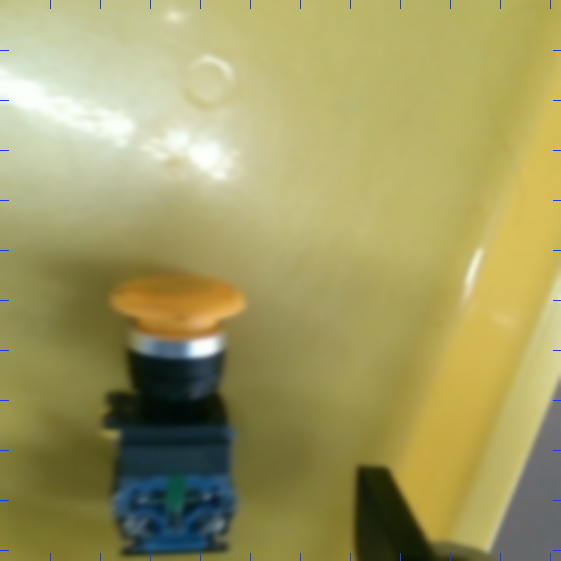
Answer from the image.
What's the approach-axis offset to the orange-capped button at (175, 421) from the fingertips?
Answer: Estimated 2.8 centimeters.
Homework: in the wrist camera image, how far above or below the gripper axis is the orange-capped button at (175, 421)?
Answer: 0.5 centimeters up in the tool frame.
